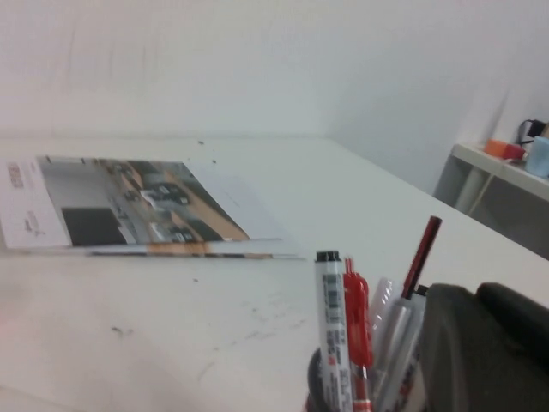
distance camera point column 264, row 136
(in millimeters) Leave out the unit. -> 1042
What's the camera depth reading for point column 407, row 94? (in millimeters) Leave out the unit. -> 1203
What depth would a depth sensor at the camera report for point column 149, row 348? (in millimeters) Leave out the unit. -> 428
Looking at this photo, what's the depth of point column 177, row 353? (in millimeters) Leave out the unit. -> 431
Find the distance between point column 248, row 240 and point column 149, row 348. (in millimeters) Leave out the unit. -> 232
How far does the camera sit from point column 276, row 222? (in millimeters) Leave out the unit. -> 698
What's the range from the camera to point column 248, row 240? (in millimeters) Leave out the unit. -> 634
